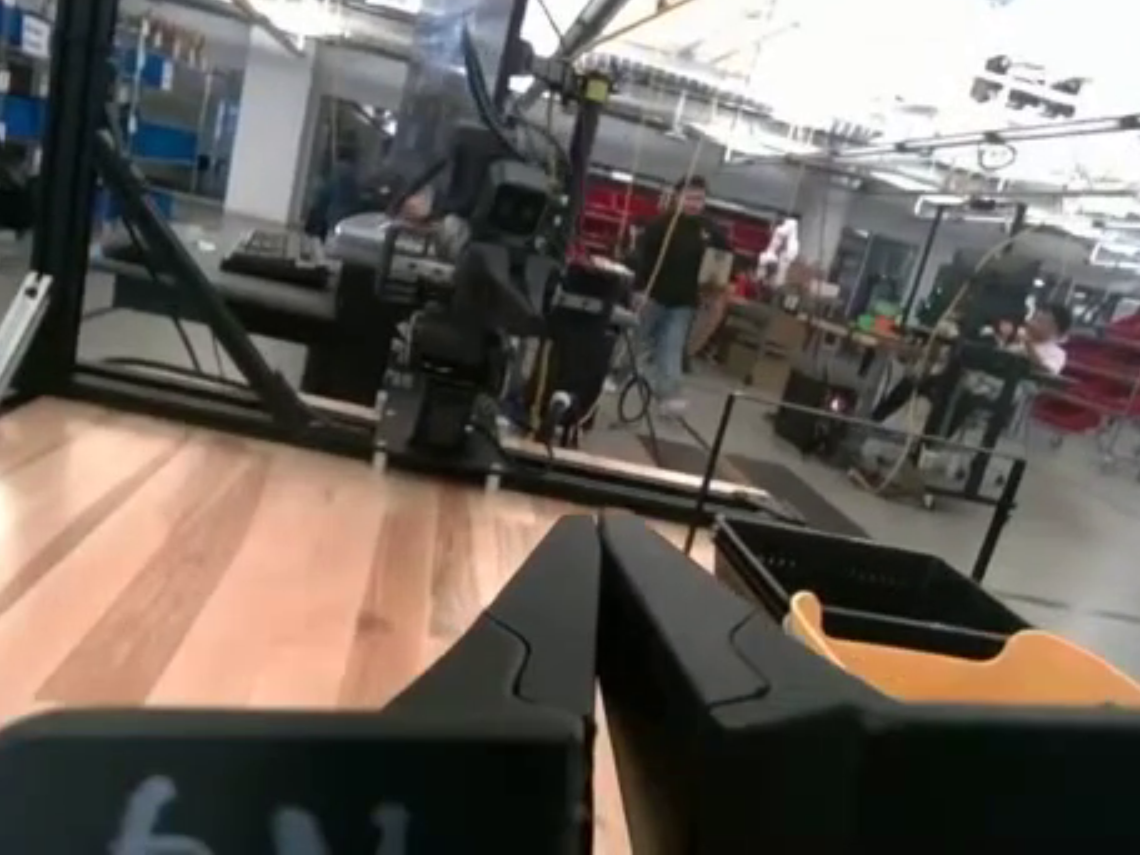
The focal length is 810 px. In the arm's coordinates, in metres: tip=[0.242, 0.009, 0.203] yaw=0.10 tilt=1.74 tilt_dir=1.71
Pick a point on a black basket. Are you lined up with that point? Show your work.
Black basket: at (858, 578)
Spot straight below the gripper: below the image
Offset right in the image ≈ 0.230 m
Offset up in the image ≈ 0.367 m
Image right, in the arm's axes = (cos(yaw), sin(yaw)) = (cos(0.10), sin(0.10)) = (0.995, 0.100)
Image up, in the arm's axes = (-sin(yaw), cos(yaw)) = (-0.100, 0.995)
Move = offset right × image right + offset up × image up = 0.230 × (0.995, 0.100) + 0.367 × (-0.100, 0.995) = (0.192, 0.388) m
Target = tip + move = (0.242, 0.009) + (0.192, 0.388) = (0.434, 0.397) m
Distance to move = √(0.192² + 0.388²) = 0.433 m
Lined up (within 0.02 m)? 0.433 ≥ 0.02, so no
